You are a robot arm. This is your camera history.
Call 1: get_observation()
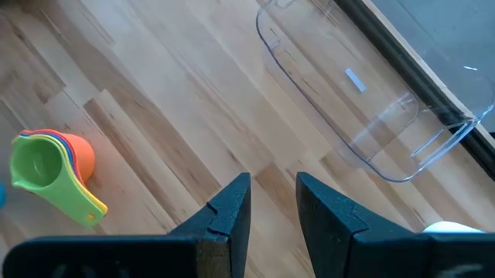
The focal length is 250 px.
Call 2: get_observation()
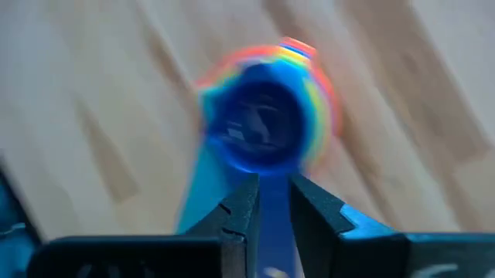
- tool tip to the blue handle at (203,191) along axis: 0.03 metres.
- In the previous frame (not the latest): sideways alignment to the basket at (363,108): 0.16 metres right.
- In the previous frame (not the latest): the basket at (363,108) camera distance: 0.38 metres.
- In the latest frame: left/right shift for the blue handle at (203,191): 0.04 metres left.
